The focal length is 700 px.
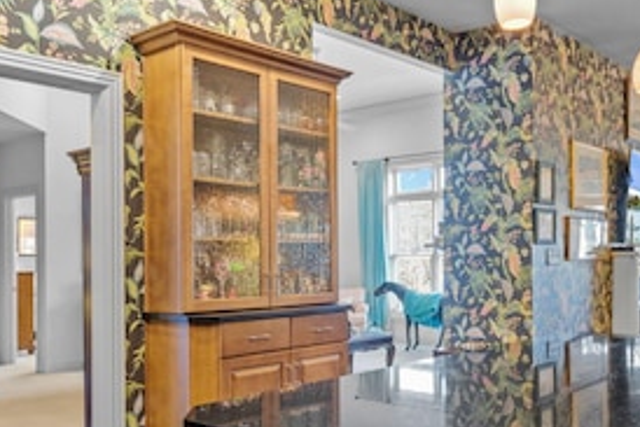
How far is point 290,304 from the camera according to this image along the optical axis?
11.3 ft

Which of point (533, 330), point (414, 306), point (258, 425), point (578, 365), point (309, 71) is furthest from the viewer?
point (414, 306)

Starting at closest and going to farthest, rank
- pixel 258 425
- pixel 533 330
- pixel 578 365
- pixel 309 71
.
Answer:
pixel 258 425 → pixel 578 365 → pixel 309 71 → pixel 533 330

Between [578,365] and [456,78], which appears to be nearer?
[578,365]

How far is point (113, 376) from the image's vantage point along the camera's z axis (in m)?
3.19

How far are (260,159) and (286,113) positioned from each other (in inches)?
13.7

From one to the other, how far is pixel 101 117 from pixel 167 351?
3.57 feet

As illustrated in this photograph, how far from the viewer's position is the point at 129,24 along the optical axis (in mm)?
3348

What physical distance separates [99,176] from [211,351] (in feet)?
3.08

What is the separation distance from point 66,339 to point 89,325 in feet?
15.0

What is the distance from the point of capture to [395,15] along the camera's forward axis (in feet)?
15.6

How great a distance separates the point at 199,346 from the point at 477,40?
10.7 feet

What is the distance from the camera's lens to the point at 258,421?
4.65 feet

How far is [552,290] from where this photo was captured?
4968mm

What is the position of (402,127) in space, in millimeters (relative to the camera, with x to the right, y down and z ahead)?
(993, -996, 8097)

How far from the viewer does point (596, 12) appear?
4.86m

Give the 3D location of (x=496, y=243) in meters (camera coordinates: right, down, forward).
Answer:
(1.27, 0.22, 4.88)

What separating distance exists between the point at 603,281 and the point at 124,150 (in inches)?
166

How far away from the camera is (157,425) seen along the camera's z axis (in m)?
3.20

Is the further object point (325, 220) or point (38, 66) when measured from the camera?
point (325, 220)

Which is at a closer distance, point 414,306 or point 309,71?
point 309,71

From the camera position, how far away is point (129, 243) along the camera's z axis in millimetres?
3264

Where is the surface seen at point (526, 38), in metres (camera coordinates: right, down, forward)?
(1.46, -1.23, 4.81)
